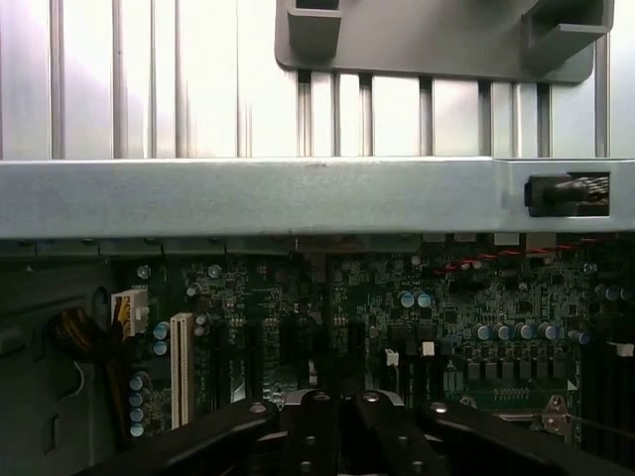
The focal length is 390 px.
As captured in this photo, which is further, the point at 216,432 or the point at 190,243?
the point at 190,243

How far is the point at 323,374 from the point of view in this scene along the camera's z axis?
0.23 m

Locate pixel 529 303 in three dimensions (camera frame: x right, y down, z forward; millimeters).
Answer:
(130, 37, 237)

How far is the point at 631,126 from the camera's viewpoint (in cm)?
25.7

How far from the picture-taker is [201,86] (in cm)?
25.0

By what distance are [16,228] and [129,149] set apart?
18.3 centimetres

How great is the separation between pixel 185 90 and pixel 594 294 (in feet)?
0.94

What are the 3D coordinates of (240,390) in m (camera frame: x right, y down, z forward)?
(-0.045, 0.088, 0.233)

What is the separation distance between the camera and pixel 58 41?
0.806 feet

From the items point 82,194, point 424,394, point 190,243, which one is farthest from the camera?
point 424,394

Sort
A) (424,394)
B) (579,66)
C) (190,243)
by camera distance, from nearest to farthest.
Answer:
1. (190,243)
2. (424,394)
3. (579,66)

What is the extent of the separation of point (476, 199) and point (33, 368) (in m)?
0.18

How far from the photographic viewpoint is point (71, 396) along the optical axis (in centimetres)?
18.8

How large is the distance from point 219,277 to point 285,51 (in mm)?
148

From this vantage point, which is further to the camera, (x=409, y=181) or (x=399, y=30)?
(x=399, y=30)

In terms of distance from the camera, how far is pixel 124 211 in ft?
0.27

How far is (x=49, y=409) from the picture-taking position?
0.17m

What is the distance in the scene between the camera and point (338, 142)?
0.25 meters

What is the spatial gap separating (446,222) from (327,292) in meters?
0.15

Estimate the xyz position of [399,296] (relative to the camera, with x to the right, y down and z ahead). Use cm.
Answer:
(5.0, 3.2, 23.5)

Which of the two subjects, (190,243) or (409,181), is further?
(190,243)

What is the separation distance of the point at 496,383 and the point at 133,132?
276 mm

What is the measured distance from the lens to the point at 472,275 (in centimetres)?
23.4
